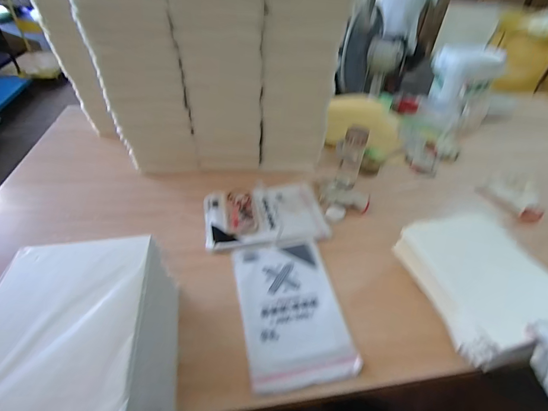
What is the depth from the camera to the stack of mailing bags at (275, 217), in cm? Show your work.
Edge pixels: (205, 221), (321, 210)
Actual span across the view ~ 33.9 cm
Apparent span = sqrt((321 - 205)**2 + (221 - 210)**2) = 117 px
Focal length ~ 290 px
Distance = focal length * actual span / apparent span = 290 * 33.9 / 117 = 84.0 cm
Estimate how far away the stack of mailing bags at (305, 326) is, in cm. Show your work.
Edge pixels: (288, 244), (309, 386)
Actual span across the view ~ 31.5 cm
Apparent span = sqrt((309 - 288)**2 + (386 - 244)**2) = 144 px
Distance = focal length * actual span / apparent span = 290 * 31.5 / 144 = 63.4 cm
